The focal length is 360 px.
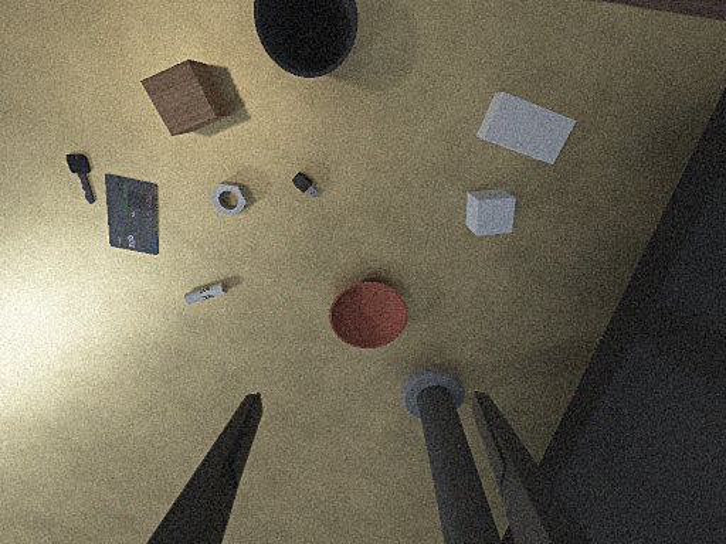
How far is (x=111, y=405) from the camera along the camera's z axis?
52.1 centimetres

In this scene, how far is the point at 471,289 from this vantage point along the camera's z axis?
456mm

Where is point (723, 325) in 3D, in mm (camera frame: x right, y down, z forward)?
(434, 64, 429)

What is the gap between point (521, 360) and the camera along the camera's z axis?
1.670ft

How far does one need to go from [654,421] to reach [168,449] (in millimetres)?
728

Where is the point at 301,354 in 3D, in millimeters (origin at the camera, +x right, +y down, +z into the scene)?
(-85, 114, 492)

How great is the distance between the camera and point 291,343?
1.585 feet

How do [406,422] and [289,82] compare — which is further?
[406,422]

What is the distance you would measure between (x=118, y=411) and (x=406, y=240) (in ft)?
1.607

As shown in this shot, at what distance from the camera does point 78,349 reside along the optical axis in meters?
0.476

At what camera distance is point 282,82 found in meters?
0.348

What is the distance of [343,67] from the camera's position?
0.344 m

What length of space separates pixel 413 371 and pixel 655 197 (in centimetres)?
36.4

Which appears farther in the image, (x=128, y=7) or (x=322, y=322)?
(x=322, y=322)

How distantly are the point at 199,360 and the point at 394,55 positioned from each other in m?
0.443

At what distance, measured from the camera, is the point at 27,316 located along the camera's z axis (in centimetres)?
45.2

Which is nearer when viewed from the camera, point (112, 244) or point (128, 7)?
point (128, 7)

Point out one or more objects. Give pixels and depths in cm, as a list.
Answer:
- cup (306,33): 32.8 cm
- nut (223,204): 38.6 cm
- bowl (367,315): 46.3 cm
- cube (489,211): 37.2 cm
- plug (305,184): 37.8 cm
- block (186,97): 30.9 cm
